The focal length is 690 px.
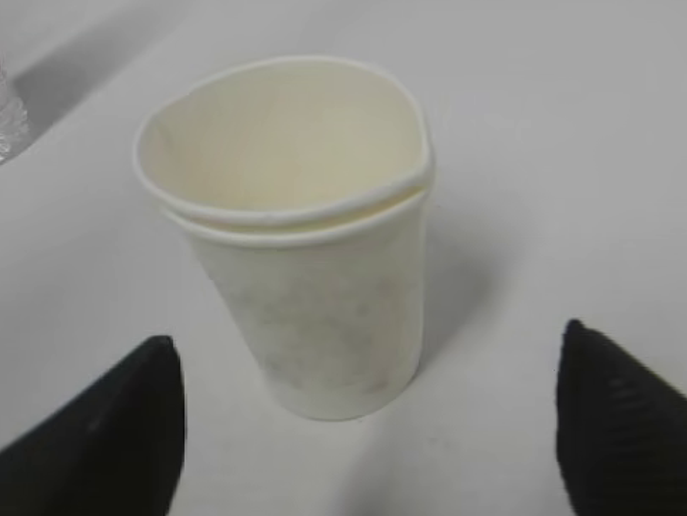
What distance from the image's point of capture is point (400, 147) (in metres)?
0.194

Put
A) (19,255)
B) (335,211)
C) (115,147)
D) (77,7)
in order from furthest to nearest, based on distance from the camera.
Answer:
1. (77,7)
2. (115,147)
3. (19,255)
4. (335,211)

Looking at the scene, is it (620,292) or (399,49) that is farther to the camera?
(399,49)

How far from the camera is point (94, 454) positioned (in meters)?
0.088

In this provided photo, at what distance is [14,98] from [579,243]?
288 millimetres

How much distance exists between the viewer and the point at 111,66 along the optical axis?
42.4 centimetres

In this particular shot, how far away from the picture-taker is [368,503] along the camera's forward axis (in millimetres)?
196

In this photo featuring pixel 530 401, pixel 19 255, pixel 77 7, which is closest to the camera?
pixel 530 401

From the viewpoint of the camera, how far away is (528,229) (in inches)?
10.30

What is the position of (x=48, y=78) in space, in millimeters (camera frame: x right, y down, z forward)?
(-176, -107, 425)

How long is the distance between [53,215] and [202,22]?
0.607 feet

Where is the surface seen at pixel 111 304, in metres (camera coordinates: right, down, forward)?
(-0.089, 0.018, 0.274)

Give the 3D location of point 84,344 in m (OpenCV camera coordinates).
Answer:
(-0.094, 0.031, 0.261)

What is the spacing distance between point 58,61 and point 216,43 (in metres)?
0.101

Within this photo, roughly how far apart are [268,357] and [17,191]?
0.668 ft

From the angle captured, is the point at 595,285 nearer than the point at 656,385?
No

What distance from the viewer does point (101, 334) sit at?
26.3cm

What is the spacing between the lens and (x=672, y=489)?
81 mm

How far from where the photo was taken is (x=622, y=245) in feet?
0.810

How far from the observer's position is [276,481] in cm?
20.7

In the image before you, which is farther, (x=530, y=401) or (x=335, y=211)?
(x=530, y=401)

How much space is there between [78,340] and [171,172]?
106mm

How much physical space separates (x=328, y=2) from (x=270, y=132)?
260 millimetres
